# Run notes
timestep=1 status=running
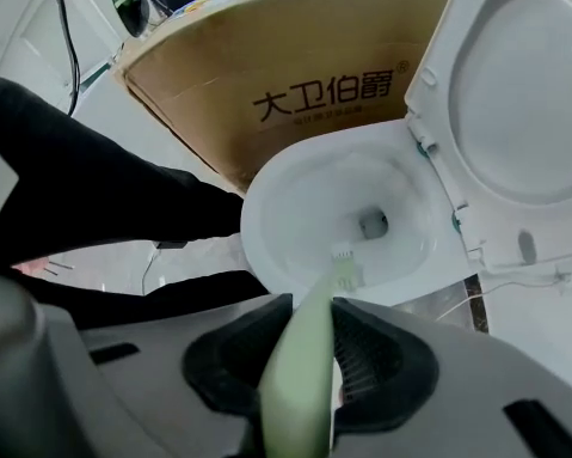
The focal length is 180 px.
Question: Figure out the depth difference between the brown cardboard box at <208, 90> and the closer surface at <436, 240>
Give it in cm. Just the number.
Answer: 5.5

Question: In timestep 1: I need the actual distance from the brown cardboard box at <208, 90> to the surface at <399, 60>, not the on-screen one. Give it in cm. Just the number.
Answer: 42.6

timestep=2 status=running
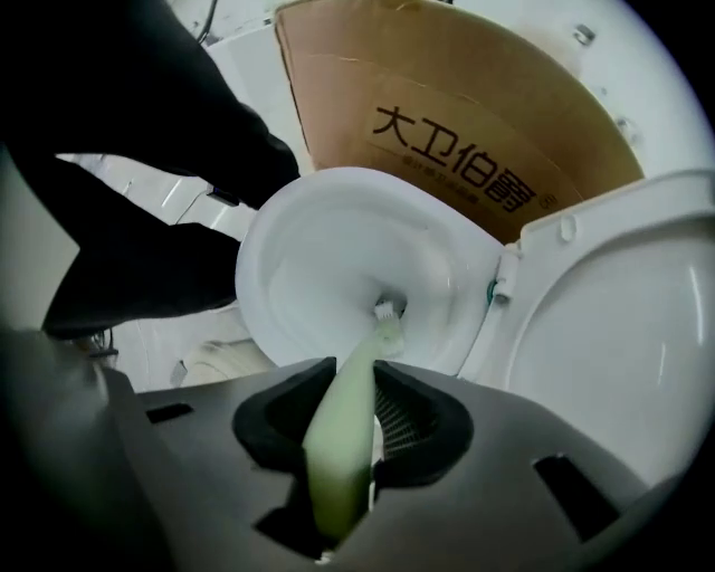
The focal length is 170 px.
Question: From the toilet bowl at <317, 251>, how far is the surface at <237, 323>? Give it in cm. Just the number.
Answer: 52.5

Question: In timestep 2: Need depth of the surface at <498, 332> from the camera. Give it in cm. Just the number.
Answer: 18.6

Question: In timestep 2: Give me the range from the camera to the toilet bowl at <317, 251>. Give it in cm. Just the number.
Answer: 34.8

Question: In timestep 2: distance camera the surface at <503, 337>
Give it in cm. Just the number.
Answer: 17.2

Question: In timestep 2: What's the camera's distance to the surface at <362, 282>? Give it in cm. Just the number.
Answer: 42.4

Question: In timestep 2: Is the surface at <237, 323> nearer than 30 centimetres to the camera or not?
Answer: nope

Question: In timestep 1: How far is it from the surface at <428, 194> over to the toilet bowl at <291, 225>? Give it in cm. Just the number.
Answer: 30.2

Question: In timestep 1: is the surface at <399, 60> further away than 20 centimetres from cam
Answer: yep

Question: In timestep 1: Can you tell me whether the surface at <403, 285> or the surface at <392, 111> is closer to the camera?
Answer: surface at <403, 285>

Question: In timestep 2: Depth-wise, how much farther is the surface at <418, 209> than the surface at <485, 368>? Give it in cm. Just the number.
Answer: 9.8

